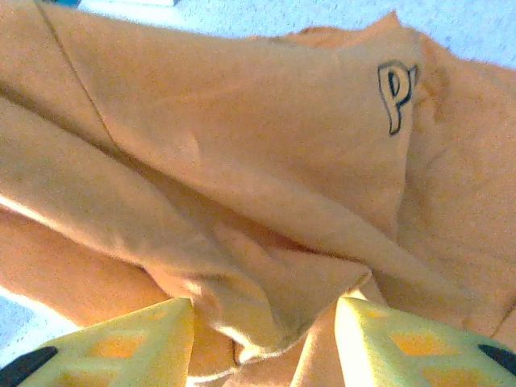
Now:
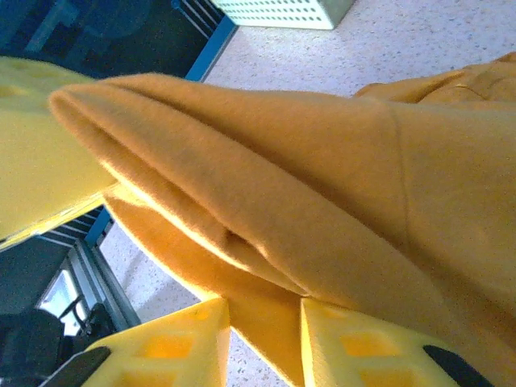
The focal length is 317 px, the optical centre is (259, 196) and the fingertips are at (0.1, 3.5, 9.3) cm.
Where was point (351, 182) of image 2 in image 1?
[22, 83]
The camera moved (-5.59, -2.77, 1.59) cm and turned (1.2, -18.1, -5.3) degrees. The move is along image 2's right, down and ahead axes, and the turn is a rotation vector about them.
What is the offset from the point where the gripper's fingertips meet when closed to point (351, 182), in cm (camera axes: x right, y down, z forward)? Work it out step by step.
Match in image 1: (22, 83)
Lens distortion: small
With the camera's turn undone = (22, 83) rotated by (-1.2, 18.1, 5.3) degrees = (161, 93)
Shift in x = 161 - 351 = -190 px
Pixels from centre = 161 - 259 = -98 px
Depth = (focal length * move right - pixels from centre * move ahead) / shift = (317 * (-5.59) - (-98) * 1.59) / (-190) = (-1772.03 - (-155.82)) / (-190) = -1616.21 / (-190) = 8.5 cm
Right of the camera = (x - centre x) * depth / focal length = (351 - 259) * 8.5 / 317 = 2.5 cm
Down from the camera = (y - centre y) * depth / focal length = (182 - 196) * 8.5 / 317 = -0.4 cm
From the fingertips = (right, down, depth) - fingertips = (2.5, -0.4, 8.5) - (0.1, 3.5, 9.3) = (2.4, -3.9, -0.8) cm
Between the fingers? no
